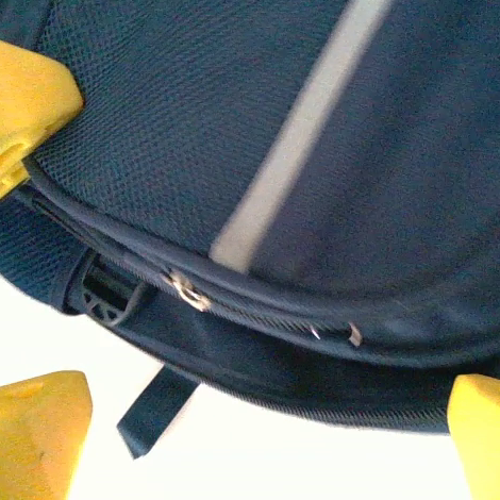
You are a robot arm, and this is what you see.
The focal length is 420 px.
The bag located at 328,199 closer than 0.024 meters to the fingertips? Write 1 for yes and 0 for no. 0
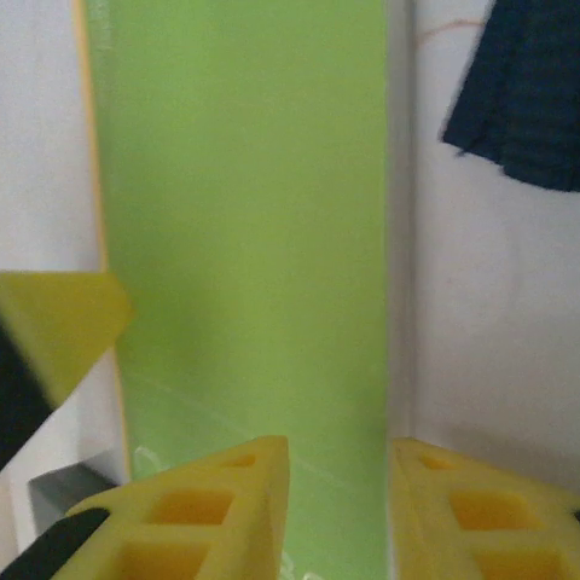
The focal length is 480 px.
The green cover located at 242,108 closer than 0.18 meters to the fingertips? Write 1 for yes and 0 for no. 1
